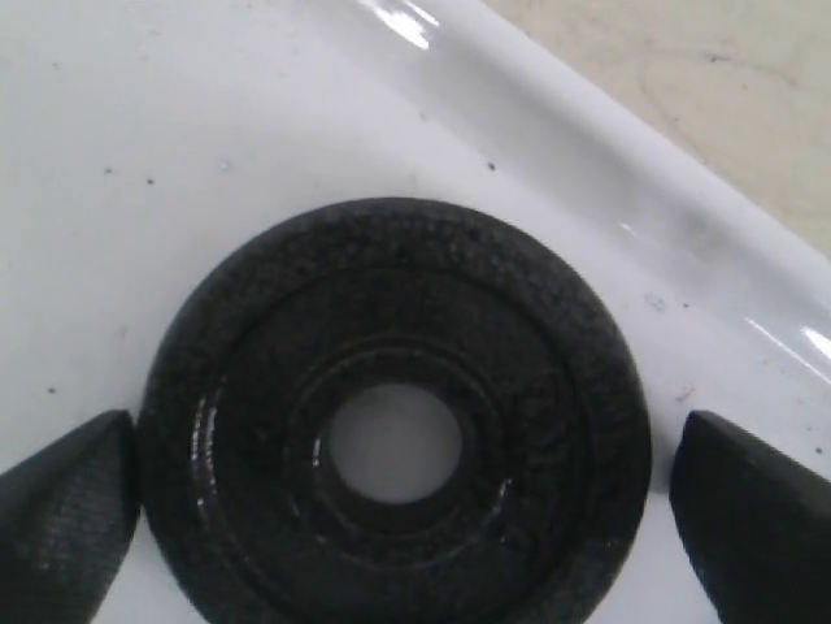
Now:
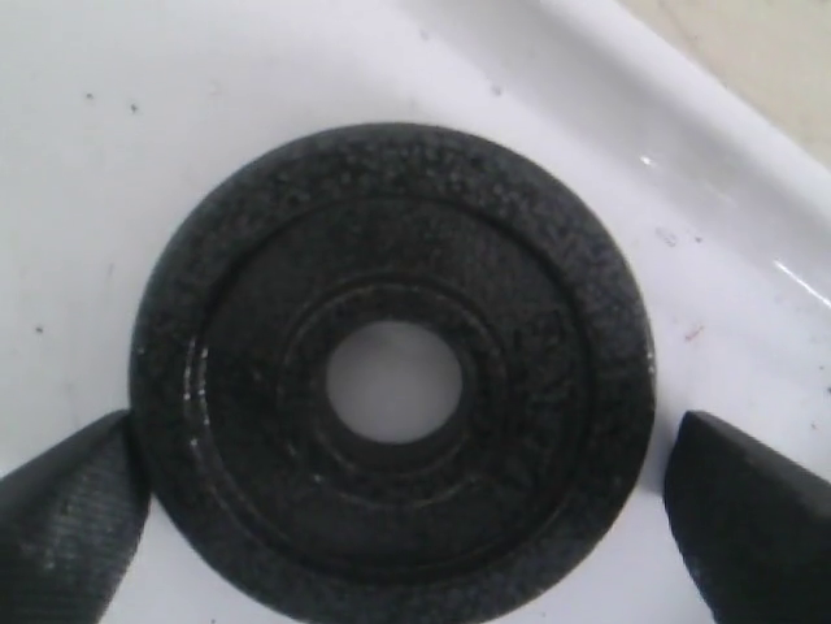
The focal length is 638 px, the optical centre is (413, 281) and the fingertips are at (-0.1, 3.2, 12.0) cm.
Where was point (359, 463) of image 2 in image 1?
[361, 524]
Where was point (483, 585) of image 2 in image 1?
out of view
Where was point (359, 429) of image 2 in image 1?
[361, 490]
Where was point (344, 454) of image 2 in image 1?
[347, 515]
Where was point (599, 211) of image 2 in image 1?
[590, 281]
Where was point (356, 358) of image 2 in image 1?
[359, 421]
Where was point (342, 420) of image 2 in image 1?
[345, 481]
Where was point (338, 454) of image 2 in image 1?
[341, 514]
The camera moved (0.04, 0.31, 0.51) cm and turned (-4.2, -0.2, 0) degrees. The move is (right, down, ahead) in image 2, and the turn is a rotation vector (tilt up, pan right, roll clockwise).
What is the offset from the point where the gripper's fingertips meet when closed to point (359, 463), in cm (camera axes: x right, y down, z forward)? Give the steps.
In image 1: (361, 524)
Lens distortion: small, but the point shifts too little to triangulate reliably
Estimated depth ≈ 10.1 cm
Right of the camera = (x − centre x) × depth ÷ focal length = (359 − 413) × 10.1 ÷ 638 = -0.9 cm
Down from the camera = (y − centre y) × depth ÷ focal length = (463 − 281) × 10.1 ÷ 638 = 2.9 cm
Offset = (right, down, depth) − fingertips = (-0.9, 2.9, 10.1) − (-0.1, 3.2, 12.0) = (-0.8, -0.3, -1.9) cm
Between the fingers? yes
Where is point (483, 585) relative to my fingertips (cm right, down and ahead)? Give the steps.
In image 1: out of view, so can't triangulate
Estimated depth ≈ 10.3 cm
Right of the camera = (x − centre x) × depth ÷ focal length = (483 − 413) × 10.3 ÷ 638 = 1.1 cm
Down from the camera = (y − centre y) × depth ÷ focal length = (585 − 281) × 10.3 ÷ 638 = 4.9 cm
Offset = (right, down, depth) − fingertips = (1.1, 4.9, 10.3) − (-0.1, 3.2, 12.0) = (1.2, 1.7, -1.7) cm
Between the fingers? yes
